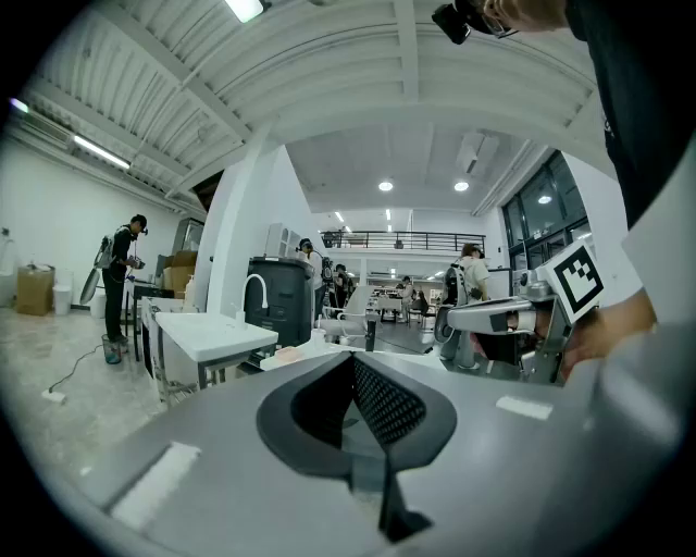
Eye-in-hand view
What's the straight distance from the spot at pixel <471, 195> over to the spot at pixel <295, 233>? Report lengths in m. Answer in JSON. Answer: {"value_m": 6.58}
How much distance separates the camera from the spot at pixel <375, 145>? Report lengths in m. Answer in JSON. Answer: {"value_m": 4.36}
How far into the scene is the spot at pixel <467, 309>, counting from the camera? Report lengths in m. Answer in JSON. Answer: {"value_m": 0.18}
